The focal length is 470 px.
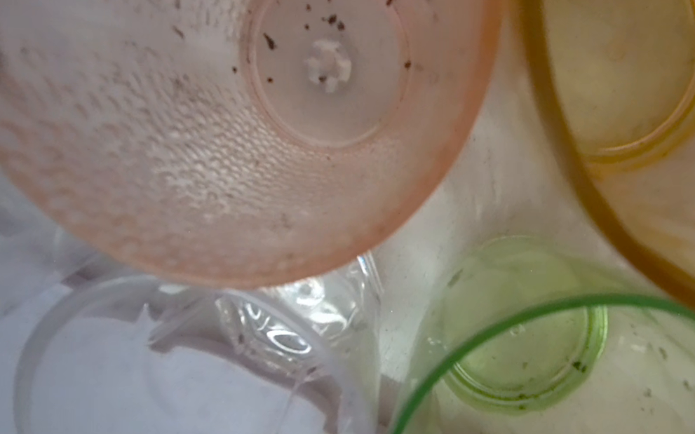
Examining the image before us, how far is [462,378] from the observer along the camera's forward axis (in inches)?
5.87

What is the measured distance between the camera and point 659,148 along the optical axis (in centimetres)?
12.3

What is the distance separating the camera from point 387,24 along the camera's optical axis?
13.2cm

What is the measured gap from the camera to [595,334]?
0.138 metres

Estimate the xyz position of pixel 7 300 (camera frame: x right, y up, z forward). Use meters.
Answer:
(-0.106, -0.026, 0.170)

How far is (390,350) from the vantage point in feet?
0.503

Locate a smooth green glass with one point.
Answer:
(623, 431)

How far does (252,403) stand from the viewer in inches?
6.40

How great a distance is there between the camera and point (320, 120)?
141mm

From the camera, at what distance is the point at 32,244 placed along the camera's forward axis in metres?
0.164
